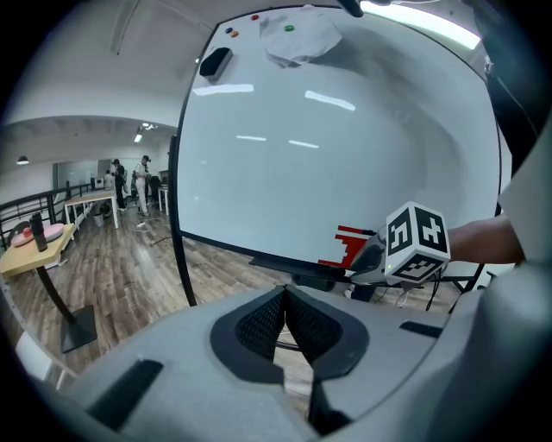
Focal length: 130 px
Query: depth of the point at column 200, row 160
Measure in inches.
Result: 12.5
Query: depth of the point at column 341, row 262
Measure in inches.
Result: 11.4
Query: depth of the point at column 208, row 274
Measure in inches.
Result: 53.6
